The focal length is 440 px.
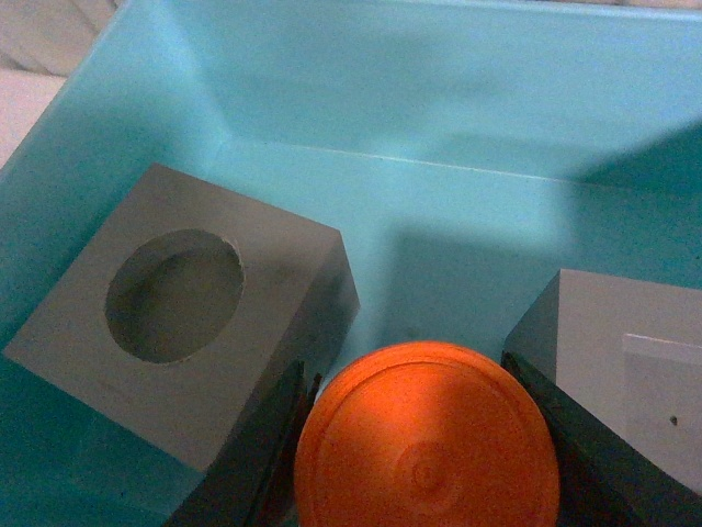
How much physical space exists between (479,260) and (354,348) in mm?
84

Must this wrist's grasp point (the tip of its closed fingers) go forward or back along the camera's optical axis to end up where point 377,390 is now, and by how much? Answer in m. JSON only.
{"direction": "back", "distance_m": 0.020}

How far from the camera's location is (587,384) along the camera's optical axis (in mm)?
130

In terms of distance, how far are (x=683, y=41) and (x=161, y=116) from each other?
24.2 centimetres

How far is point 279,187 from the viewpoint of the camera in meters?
0.28

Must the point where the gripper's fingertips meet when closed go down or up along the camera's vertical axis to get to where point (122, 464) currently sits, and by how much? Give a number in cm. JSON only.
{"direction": "down", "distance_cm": 7.0}

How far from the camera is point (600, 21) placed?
0.572ft

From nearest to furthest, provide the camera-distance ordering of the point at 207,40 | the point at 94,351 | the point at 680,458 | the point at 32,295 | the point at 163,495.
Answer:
the point at 680,458 < the point at 94,351 < the point at 32,295 < the point at 163,495 < the point at 207,40

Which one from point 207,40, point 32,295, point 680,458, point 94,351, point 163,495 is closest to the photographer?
point 680,458

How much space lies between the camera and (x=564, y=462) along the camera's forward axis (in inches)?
2.95

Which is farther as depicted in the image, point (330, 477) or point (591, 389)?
point (591, 389)

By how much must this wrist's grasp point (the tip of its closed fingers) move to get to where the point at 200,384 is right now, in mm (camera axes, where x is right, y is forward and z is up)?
(-56, 39, -15)

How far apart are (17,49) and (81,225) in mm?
219

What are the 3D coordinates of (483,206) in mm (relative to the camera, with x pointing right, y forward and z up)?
(77, 254, 36)

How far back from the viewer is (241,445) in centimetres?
7.2

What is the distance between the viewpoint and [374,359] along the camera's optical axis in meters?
0.08

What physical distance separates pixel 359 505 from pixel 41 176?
0.18 metres

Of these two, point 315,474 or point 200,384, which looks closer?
point 315,474

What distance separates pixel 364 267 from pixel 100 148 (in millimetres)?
142

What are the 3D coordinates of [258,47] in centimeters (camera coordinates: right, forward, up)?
(-4.9, 23.0, 11.7)

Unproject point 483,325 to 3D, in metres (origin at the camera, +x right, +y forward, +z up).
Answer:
(0.067, 0.222, -0.029)

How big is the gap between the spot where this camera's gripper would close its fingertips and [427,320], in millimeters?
130

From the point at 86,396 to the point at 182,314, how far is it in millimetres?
40

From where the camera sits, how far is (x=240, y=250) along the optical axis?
160 mm

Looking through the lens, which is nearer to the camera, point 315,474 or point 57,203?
point 315,474

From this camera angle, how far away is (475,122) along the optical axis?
235 mm

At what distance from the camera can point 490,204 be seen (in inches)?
10.01
